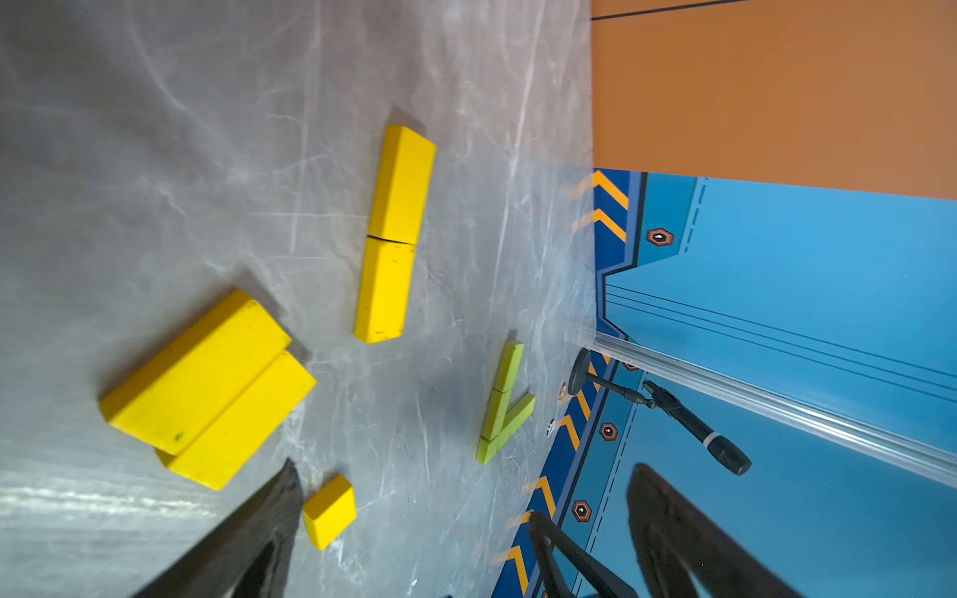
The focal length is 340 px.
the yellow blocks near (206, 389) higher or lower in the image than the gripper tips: Higher.
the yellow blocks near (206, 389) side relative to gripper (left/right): Left.
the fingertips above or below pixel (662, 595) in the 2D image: Above.
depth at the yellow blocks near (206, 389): 5 inches.
